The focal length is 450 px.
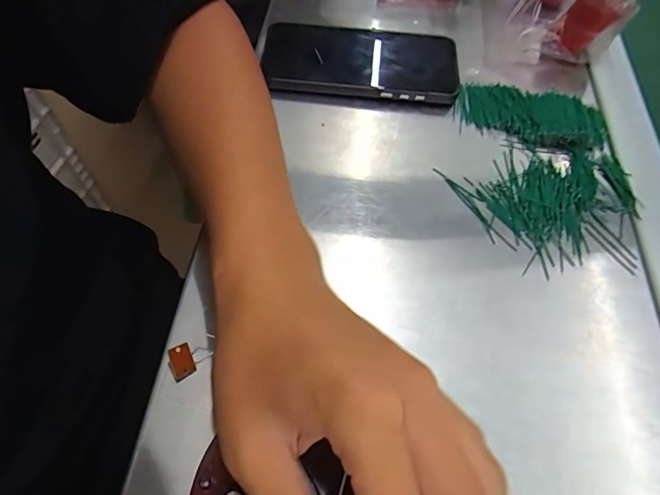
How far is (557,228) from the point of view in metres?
0.32

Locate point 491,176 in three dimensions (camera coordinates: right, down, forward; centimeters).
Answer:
(12.0, -5.3, 33.5)

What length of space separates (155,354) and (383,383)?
0.25 m

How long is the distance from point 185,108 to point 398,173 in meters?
0.16

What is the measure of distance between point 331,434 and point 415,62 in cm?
32.8

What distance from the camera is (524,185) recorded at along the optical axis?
0.33 meters

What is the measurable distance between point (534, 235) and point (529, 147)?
8.2 cm

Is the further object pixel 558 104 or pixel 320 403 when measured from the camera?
pixel 558 104

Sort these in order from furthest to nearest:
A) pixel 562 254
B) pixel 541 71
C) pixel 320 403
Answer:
1. pixel 541 71
2. pixel 562 254
3. pixel 320 403

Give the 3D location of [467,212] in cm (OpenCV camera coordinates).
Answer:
(9.7, -2.5, 31.9)

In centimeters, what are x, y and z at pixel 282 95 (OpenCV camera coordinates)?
(-3.9, -12.4, 36.7)

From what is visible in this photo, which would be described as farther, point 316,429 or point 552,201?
point 552,201

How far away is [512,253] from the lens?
304mm

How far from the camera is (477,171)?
33.7 centimetres

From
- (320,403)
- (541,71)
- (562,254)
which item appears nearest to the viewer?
(320,403)

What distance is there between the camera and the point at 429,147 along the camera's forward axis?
34.9 centimetres

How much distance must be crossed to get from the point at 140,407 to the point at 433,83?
0.34m

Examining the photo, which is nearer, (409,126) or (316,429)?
(316,429)

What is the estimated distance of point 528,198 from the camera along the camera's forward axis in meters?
0.32

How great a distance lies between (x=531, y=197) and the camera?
0.33 meters

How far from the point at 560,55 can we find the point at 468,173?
16.9 centimetres

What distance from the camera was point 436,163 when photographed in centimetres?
33.9

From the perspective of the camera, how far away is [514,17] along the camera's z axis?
39.4 cm
